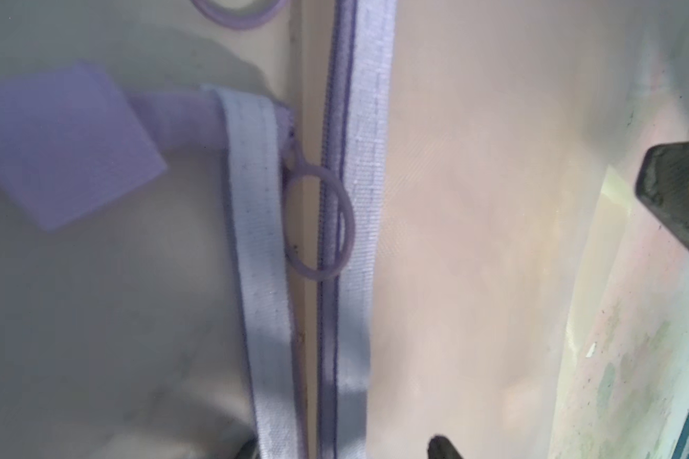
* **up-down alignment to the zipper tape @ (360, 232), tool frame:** up 5.0 centimetres
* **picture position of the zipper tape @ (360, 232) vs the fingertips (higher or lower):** higher
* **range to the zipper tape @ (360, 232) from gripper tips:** 5.3 centimetres
